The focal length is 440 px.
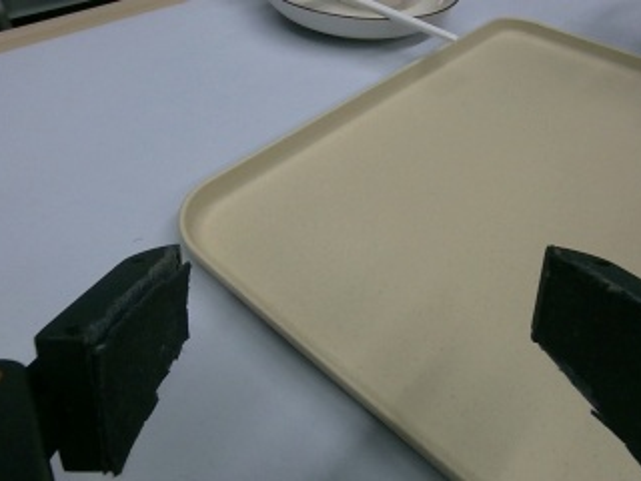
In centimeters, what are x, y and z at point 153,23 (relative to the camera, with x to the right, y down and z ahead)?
(-14.7, -19.1, 37.9)

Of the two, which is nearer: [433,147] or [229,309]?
[229,309]

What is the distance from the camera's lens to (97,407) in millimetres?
64

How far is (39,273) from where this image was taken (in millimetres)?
197

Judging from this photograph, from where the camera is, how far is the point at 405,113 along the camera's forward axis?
295 millimetres

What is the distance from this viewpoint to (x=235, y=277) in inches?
7.76

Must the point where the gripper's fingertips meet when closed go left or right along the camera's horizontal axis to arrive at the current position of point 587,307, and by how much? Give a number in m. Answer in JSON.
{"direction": "right", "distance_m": 0.040}

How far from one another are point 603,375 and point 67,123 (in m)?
0.307

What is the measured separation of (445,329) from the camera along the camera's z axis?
0.184m

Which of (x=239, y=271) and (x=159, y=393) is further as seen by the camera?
(x=239, y=271)

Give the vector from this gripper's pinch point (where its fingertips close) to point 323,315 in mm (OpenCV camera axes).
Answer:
(-9, 26, 73)

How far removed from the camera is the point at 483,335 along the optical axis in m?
0.183

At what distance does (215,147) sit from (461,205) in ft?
0.489

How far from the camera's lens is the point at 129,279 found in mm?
79

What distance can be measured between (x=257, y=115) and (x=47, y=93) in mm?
148

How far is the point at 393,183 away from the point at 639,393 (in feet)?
0.606

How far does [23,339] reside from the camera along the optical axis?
17.5 centimetres

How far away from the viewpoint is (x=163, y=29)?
0.372m

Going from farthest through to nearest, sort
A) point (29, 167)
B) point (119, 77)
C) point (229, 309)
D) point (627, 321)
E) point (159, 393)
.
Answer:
point (119, 77)
point (29, 167)
point (229, 309)
point (159, 393)
point (627, 321)

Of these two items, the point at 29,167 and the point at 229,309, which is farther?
the point at 29,167

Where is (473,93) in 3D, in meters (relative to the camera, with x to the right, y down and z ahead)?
(0.113, -0.109, 0.319)

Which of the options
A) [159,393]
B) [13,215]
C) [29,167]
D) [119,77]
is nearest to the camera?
[159,393]

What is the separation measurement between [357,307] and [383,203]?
0.227ft

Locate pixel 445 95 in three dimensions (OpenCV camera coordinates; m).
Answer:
(0.091, -0.106, 0.314)

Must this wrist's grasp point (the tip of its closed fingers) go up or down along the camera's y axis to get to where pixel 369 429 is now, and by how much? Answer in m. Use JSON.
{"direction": "down", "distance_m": 0.063}

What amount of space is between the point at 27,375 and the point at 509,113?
31.6cm

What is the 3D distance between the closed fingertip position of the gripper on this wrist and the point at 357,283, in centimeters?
8.7
